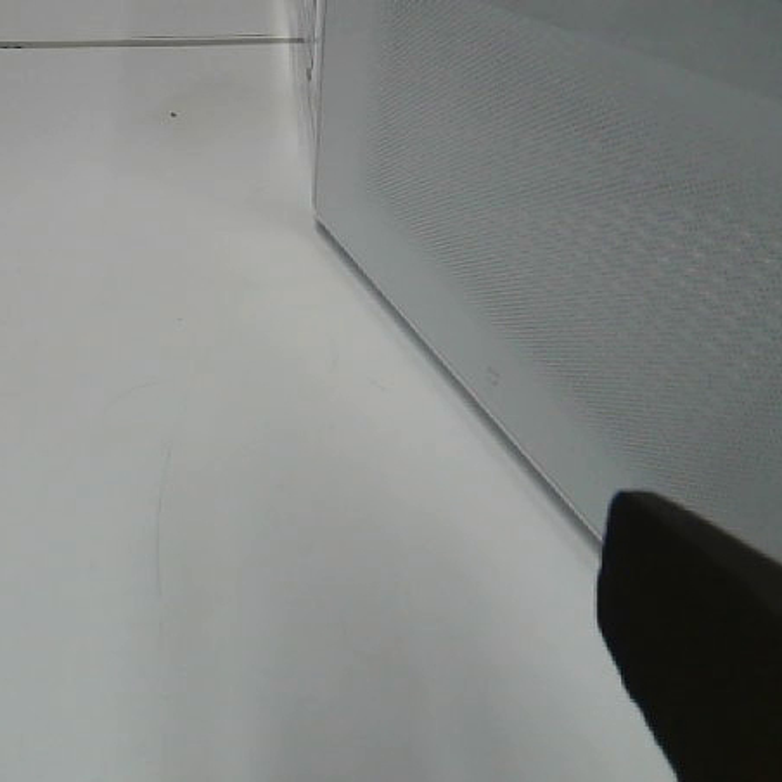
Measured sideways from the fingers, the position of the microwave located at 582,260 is 12.8 centimetres right.
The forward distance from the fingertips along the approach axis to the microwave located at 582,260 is 23.1 centimetres.
